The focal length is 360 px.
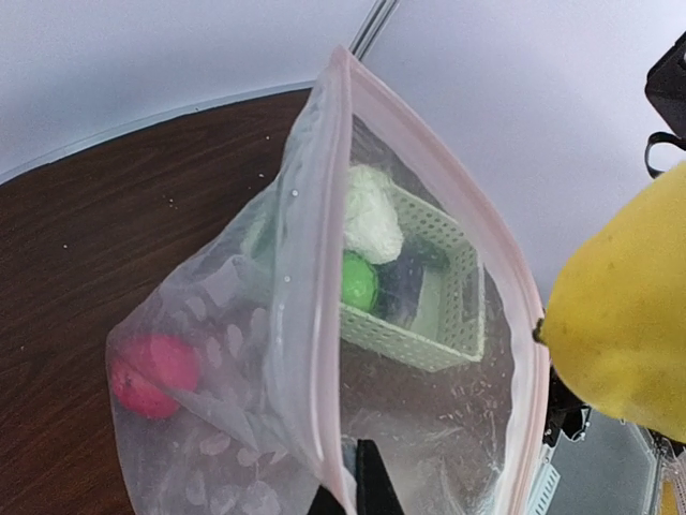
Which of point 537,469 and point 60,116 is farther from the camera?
point 537,469

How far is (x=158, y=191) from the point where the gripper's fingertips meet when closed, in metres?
0.422

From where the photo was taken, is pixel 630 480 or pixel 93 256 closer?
pixel 93 256

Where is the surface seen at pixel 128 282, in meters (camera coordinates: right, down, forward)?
(-0.239, 0.015, 0.335)

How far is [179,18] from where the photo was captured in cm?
35.9

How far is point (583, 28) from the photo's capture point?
41.7 centimetres

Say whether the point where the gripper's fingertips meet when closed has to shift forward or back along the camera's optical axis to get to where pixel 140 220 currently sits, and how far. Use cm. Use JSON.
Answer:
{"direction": "forward", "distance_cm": 28.1}

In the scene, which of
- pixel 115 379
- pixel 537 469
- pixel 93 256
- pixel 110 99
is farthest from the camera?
pixel 537 469

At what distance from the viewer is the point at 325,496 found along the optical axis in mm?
65

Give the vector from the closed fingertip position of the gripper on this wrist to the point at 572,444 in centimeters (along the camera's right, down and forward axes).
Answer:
(39.4, 26.1, 41.6)

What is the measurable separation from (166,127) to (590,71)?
0.679 meters

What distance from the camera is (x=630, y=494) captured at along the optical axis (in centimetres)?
52.0

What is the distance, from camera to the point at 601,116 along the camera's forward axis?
0.471m

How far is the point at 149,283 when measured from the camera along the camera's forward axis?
0.347 metres

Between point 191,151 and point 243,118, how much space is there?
0.402 feet

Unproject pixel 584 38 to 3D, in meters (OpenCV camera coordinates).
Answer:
(0.384, -0.380, 0.425)

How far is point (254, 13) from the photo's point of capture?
1.444 ft

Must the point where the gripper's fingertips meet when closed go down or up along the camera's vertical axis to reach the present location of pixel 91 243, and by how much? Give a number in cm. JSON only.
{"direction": "up", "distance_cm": 8.2}

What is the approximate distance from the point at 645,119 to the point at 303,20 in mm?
605

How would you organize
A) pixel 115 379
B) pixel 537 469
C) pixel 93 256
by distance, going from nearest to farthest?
pixel 115 379
pixel 93 256
pixel 537 469

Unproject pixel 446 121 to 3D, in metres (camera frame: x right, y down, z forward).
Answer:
(0.189, -0.294, 0.666)

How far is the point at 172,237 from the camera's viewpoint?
384 millimetres

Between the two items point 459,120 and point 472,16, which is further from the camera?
point 459,120

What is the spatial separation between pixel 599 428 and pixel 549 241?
40.0cm

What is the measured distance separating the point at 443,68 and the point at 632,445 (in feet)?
3.072

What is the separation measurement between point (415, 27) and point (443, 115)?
0.192 m

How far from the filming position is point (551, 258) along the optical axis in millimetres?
649
